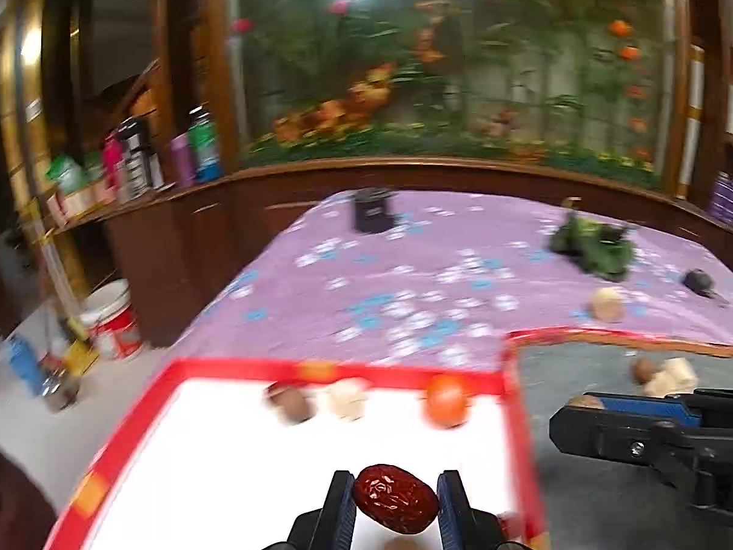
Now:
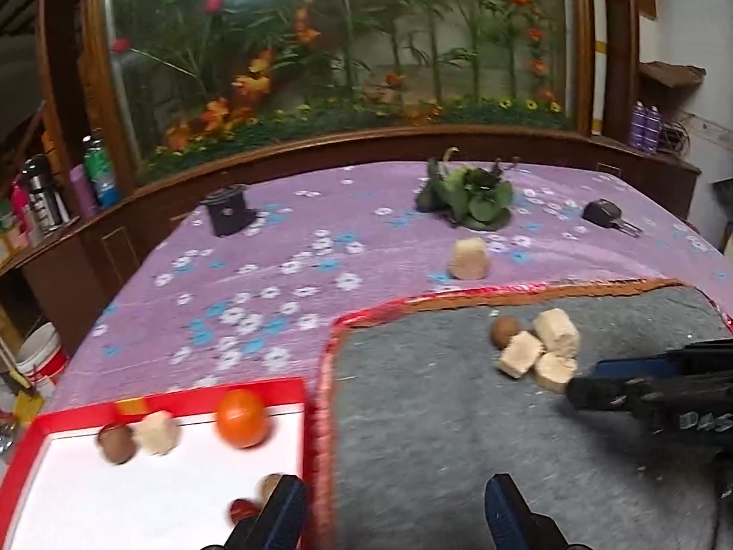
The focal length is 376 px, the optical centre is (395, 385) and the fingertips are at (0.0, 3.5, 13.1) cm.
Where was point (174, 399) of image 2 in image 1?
[369, 372]
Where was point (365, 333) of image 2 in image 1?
[535, 349]
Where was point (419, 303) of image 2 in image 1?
[574, 334]
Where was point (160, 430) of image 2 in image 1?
[358, 397]
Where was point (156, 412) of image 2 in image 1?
[349, 379]
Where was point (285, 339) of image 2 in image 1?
[459, 341]
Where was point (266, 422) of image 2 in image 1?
[466, 409]
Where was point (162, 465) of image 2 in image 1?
[350, 429]
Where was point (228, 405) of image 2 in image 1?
[440, 386]
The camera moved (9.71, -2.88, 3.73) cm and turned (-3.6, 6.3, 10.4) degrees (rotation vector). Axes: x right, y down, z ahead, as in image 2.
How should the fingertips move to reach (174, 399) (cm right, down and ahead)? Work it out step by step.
In image 1: (369, 372)
Lens distortion: too large to triangulate
Depth by eye ≈ 21.7 cm
Right of the camera ≈ -14.5 cm
Down from the camera ≈ 1.0 cm
Offset = (right, down, depth) − fingertips = (-14.5, 1.0, 21.7) − (0.0, 3.5, 13.1) = (-14.5, -2.5, 8.6) cm
If I closed now, would that point be between the fingertips? no
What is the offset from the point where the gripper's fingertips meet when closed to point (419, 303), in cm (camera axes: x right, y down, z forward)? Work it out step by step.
In image 1: (574, 334)
Lens distortion: too large to triangulate
Depth by eye ≈ 28.2 cm
Right of the camera = (x − centre x) × depth ÷ focal length = (419 − 395) × 28.2 ÷ 376 = 1.8 cm
Down from the camera = (y − centre y) × depth ÷ focal length = (303 − 385) × 28.2 ÷ 376 = -6.2 cm
Offset = (right, down, depth) − fingertips = (1.8, -6.2, 28.2) − (0.0, 3.5, 13.1) = (1.8, -9.7, 15.1) cm
If I closed now, would that point be between the fingertips? no
